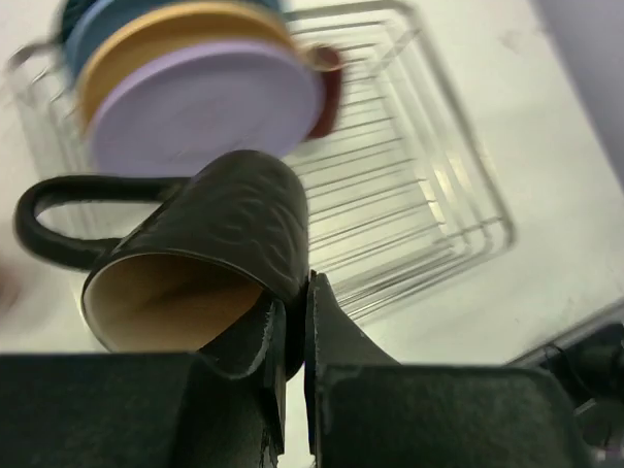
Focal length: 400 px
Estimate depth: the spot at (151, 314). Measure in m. Roughly 0.146 m.
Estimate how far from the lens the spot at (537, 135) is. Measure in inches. About 26.4 in.
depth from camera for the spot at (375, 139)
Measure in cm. 56.2 cm or so.
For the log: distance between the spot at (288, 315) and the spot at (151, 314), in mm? Around 58 mm, point to point.
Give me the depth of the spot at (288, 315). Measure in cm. Depth: 11.9 cm.
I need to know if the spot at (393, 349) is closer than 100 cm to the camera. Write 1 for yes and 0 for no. 1
